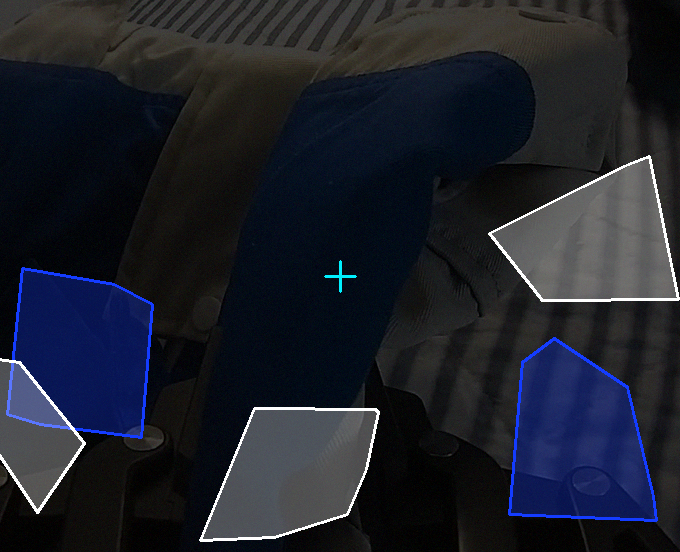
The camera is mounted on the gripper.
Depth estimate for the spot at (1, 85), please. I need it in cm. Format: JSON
{"answer_cm": 16.3}

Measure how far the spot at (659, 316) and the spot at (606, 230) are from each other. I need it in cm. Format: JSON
{"answer_cm": 5.6}

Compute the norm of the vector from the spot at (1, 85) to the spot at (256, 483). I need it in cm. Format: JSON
{"answer_cm": 18.8}

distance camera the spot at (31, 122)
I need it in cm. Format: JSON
{"answer_cm": 16.3}

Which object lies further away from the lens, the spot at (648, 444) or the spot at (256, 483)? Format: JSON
{"answer": "spot at (648, 444)"}

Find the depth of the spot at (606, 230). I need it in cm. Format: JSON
{"answer_cm": 24.9}

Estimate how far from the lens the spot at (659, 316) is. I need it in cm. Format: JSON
{"answer_cm": 22.0}

